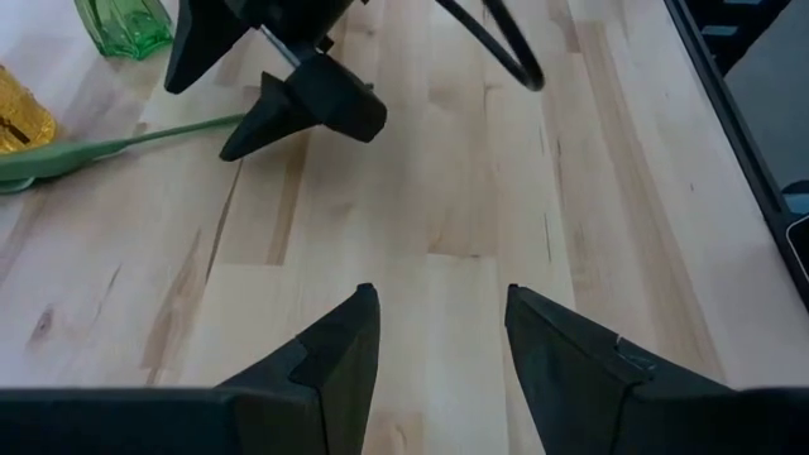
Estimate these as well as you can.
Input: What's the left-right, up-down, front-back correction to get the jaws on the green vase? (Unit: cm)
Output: left: 23.5; up: 10.0; forward: 26.3
